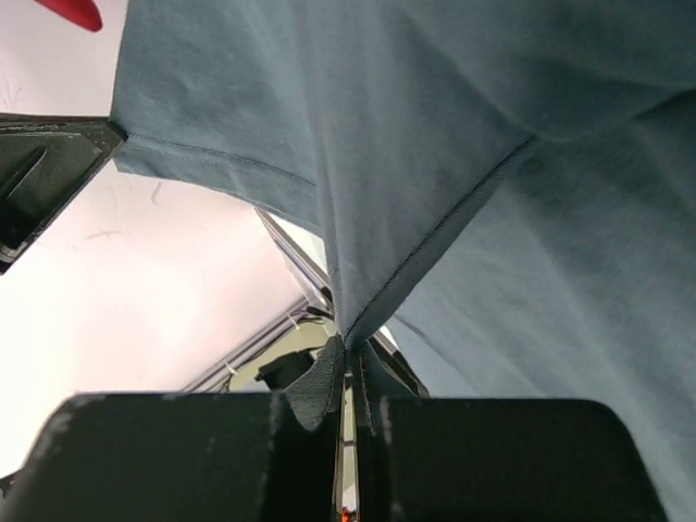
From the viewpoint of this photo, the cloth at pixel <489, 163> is 0.124 m away.
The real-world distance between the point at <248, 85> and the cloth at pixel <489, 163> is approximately 0.118 m.
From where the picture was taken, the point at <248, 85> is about 0.188 m away.
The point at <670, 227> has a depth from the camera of 0.097 m.
